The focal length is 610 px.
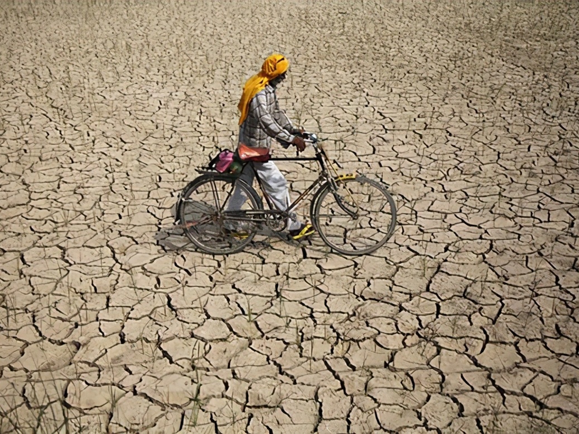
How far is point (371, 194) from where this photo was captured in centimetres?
552

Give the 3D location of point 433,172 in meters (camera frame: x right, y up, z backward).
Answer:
(1.46, 0.45, -6.19)

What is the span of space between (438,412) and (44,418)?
7.34 ft

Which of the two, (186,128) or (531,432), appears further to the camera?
(186,128)

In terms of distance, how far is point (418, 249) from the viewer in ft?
16.3

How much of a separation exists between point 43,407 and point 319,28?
30.4ft

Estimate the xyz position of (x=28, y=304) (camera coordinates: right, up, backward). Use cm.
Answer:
(-188, -63, -435)

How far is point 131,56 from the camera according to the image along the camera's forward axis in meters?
9.90

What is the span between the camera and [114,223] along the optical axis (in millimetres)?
5378

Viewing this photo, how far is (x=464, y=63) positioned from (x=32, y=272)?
23.4 ft

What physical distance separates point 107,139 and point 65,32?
17.6 feet

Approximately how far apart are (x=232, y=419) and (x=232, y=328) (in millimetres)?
788

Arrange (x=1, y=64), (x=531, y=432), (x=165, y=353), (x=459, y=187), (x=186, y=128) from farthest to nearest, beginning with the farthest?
1. (x=1, y=64)
2. (x=186, y=128)
3. (x=459, y=187)
4. (x=165, y=353)
5. (x=531, y=432)

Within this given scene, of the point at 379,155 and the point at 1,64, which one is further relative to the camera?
the point at 1,64

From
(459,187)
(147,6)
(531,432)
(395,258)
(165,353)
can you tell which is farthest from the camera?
(147,6)

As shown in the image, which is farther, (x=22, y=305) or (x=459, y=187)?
(x=459, y=187)

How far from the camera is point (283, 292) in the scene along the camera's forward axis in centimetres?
448

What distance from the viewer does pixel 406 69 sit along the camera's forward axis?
9165 mm

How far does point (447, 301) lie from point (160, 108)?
4.96m

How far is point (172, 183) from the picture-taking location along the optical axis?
606 centimetres

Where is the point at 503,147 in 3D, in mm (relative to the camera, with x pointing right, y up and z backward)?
(2343, 762, -6680)

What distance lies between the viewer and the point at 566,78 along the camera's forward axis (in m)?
8.58

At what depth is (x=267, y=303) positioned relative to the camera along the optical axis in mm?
4365
